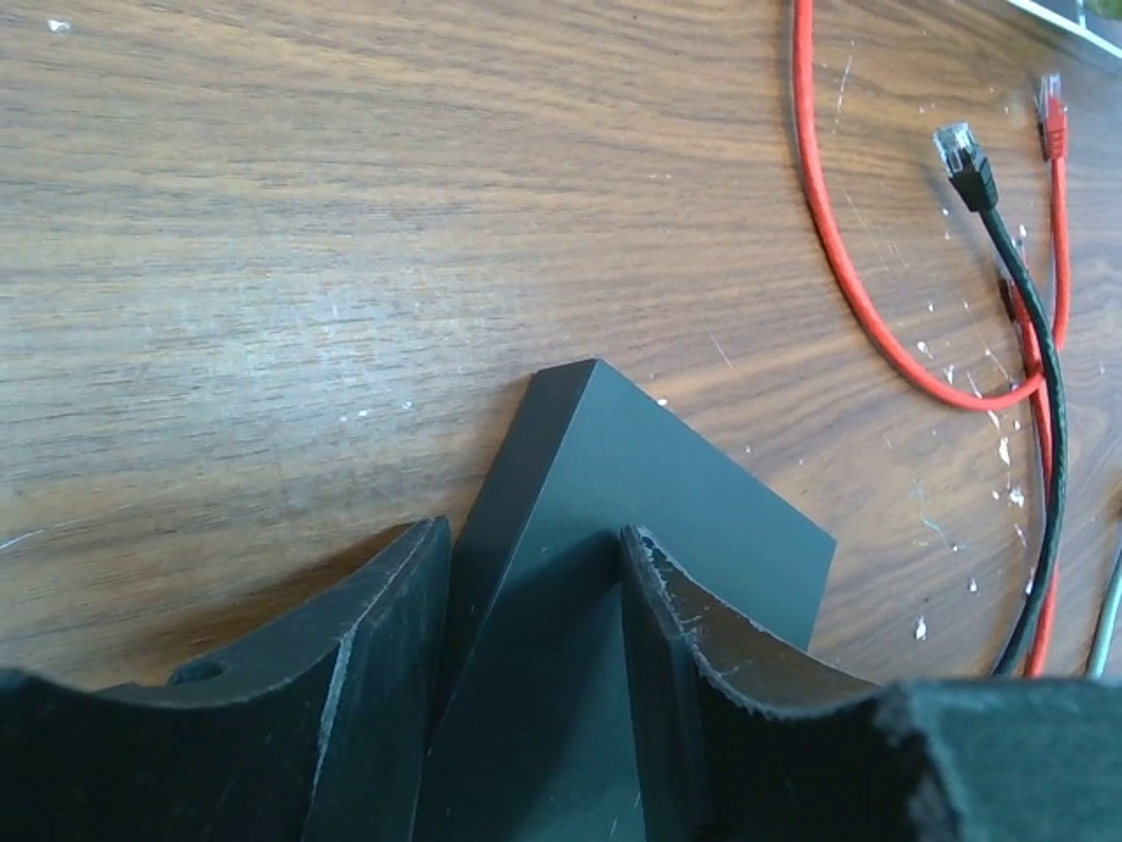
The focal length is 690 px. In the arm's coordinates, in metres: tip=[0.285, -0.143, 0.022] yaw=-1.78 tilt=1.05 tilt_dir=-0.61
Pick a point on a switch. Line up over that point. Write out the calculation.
Switch: pixel (702, 509)
Going straight down, the gripper lands at: (534, 539)
Gap right in the picture ≈ 0.043 m
Gap up in the picture ≈ 0.006 m
Picture right, in the arm's axes = (cos(yaw), sin(yaw)) = (cos(-1.78), sin(-1.78)) = (-0.208, -0.978)
Picture up, in the arm's axes = (-sin(yaw), cos(yaw)) = (0.978, -0.208)
Move = gap right * picture right + gap up * picture up = 0.043 * (-0.208, -0.978) + 0.006 * (0.978, -0.208) = (-0.003, -0.043) m
Goal = tip + move = (0.285, -0.143) + (-0.003, -0.043) = (0.282, -0.186) m
Distance to move = sqrt((-0.003)^2 + (-0.043)^2) = 0.043 m
Lined up before the move (within 0.02 m)? 0.043 >= 0.02, so no
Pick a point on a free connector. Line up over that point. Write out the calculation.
Free connector: pixel (963, 156)
Going straight down, the gripper lands at: (534, 539)
Gap right in the picture ≈ 0.209 m
Gap up in the picture ≈ 0.148 m
Picture right, in the arm's axes = (cos(yaw), sin(yaw)) = (cos(-1.78), sin(-1.78)) = (-0.208, -0.978)
Picture up, in the arm's axes = (-sin(yaw), cos(yaw)) = (0.978, -0.208)
Move = gap right * picture right + gap up * picture up = 0.209 * (-0.208, -0.978) + 0.148 * (0.978, -0.208) = (0.101, -0.235) m
Goal = tip + move = (0.285, -0.143) + (0.101, -0.235) = (0.386, -0.378) m
Distance to move = sqrt(0.101^2 + (-0.235)^2) = 0.256 m
Lined up before the move (within 0.02 m)? 0.256 >= 0.02, so no
